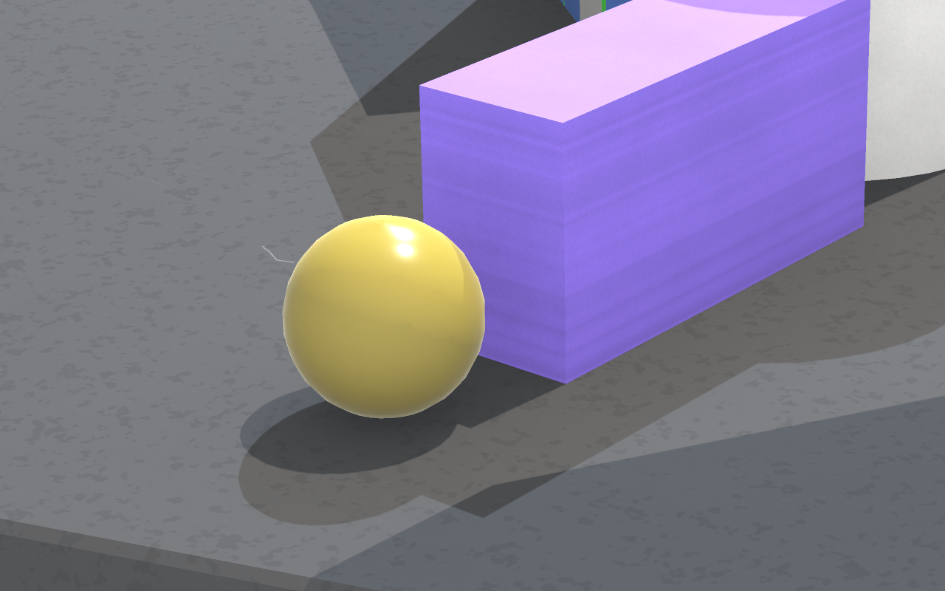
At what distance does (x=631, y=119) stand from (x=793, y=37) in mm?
56

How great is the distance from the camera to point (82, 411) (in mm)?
599

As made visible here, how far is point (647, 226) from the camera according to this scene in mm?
615

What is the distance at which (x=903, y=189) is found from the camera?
2.301ft

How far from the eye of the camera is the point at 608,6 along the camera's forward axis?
789mm

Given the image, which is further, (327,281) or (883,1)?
(883,1)

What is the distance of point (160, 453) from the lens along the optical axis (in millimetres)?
581

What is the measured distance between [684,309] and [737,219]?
0.94 inches

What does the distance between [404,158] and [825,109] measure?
118 mm

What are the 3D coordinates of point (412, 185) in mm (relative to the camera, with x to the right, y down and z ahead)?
(-14, -26, 711)

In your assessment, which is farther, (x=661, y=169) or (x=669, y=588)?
(x=661, y=169)

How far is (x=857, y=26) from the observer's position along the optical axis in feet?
2.160

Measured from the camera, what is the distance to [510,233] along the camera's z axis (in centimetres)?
60.3

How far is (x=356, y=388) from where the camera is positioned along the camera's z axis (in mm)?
576

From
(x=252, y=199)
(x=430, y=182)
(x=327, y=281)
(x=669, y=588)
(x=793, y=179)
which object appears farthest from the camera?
(x=252, y=199)

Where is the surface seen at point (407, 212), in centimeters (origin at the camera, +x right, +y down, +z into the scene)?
(-1.5, -1.9, 69.5)

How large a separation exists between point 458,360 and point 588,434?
0.030m
